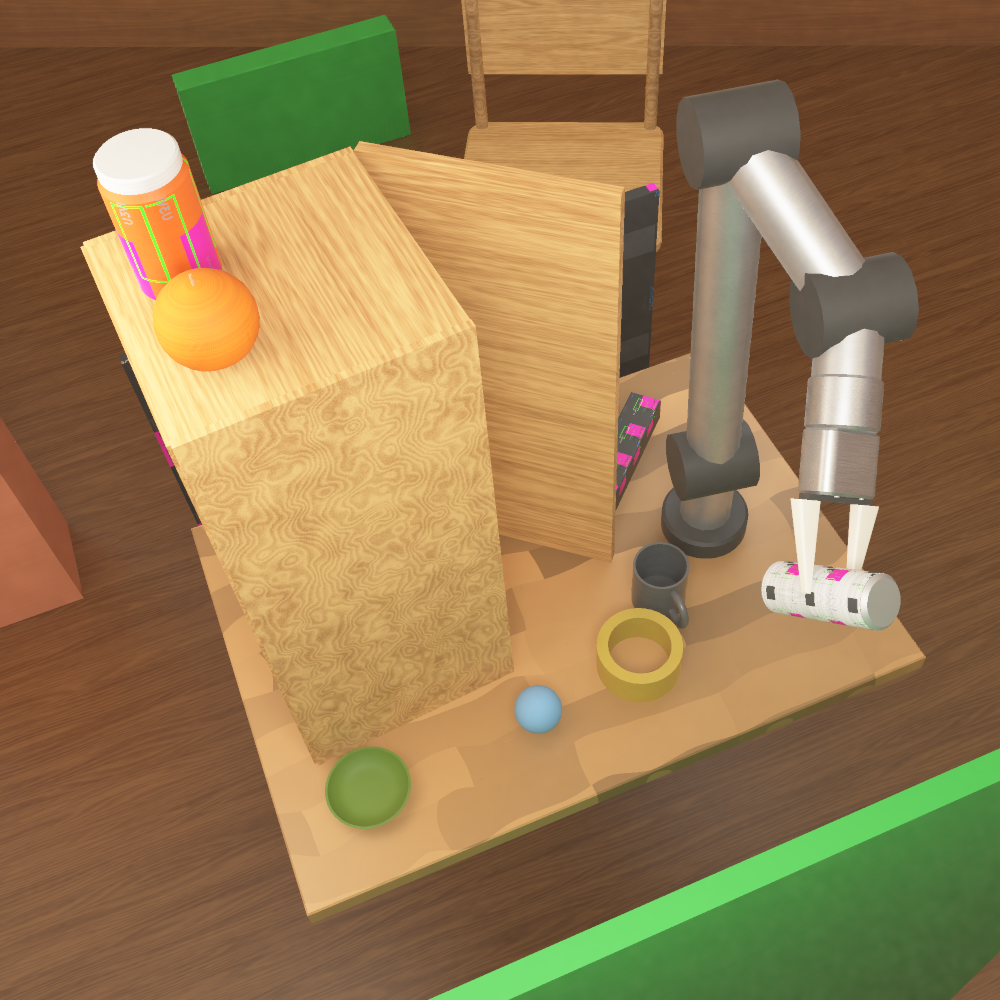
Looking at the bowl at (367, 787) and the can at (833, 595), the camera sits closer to the can.
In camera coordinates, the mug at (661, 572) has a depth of 1.5 meters.
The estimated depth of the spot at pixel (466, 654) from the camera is 1.4 meters.
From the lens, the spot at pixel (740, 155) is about 1.1 meters away.
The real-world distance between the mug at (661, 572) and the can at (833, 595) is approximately 0.4 meters.
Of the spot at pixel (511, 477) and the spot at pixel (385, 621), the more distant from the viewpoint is the spot at pixel (511, 477).
